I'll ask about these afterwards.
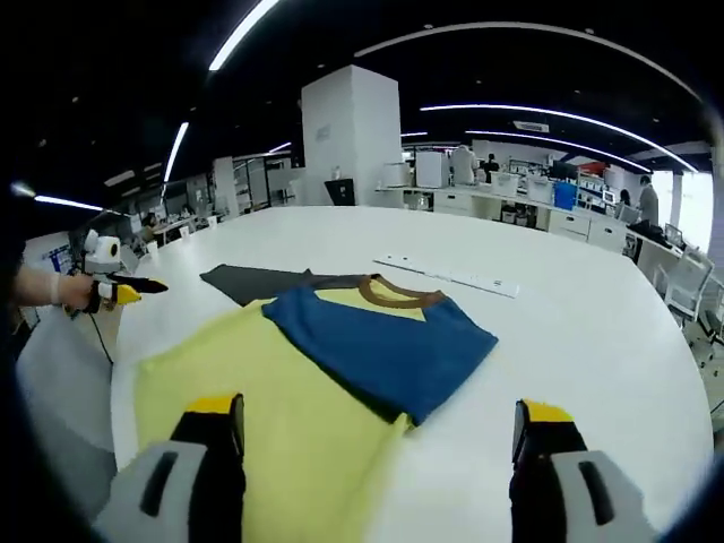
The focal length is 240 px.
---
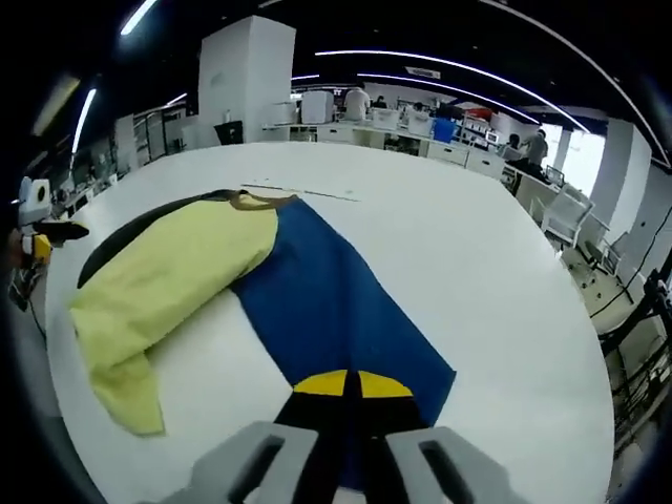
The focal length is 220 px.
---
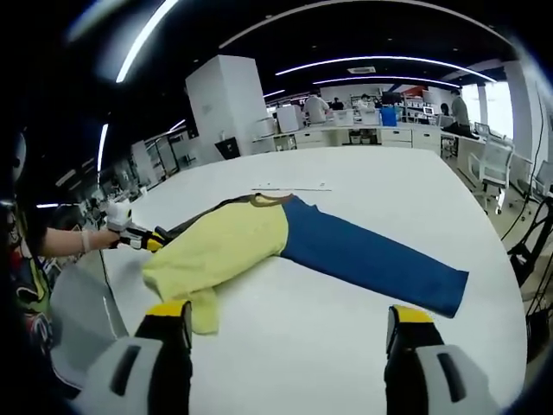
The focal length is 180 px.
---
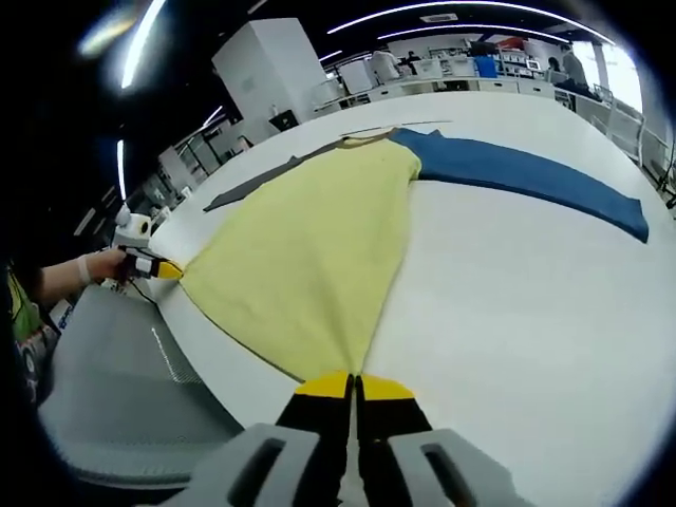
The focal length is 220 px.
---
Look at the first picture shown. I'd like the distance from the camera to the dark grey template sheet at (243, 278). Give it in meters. 0.463
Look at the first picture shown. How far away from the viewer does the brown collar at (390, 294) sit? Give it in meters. 0.366
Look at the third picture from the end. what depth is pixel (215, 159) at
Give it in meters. 0.710
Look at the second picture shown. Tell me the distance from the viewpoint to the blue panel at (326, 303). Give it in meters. 0.197
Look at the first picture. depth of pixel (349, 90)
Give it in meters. 2.131
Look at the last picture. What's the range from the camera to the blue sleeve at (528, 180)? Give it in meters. 0.168
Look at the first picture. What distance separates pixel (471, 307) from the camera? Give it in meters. 0.331
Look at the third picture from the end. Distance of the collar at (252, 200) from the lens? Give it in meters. 0.361
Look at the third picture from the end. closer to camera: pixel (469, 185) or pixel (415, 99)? pixel (469, 185)
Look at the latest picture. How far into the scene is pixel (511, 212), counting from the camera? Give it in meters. 0.154
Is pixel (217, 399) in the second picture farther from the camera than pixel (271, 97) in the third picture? no
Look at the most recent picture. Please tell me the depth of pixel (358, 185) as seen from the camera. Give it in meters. 0.254
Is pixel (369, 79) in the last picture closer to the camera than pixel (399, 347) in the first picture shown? no
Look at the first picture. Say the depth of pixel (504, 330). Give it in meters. 0.277
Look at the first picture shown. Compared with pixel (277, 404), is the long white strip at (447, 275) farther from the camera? yes
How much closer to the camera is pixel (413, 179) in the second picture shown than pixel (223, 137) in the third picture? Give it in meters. 2.161
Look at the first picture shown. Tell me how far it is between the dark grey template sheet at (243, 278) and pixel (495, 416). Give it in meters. 0.508
